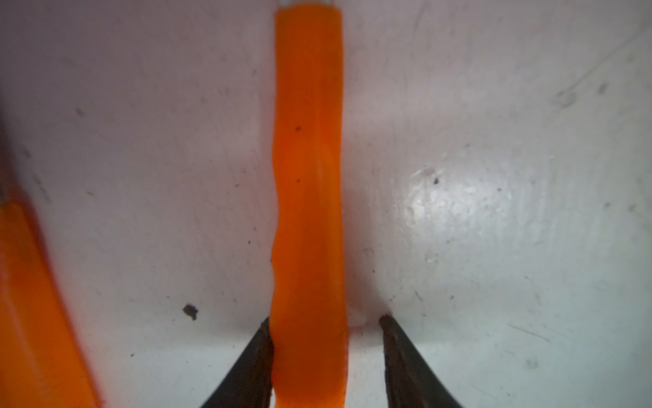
How far across, left or right, is the orange-handled sickle at pixel (309,330) from the jaws in cm? Format: JSON Use signs: + is right. -> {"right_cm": -0.6}
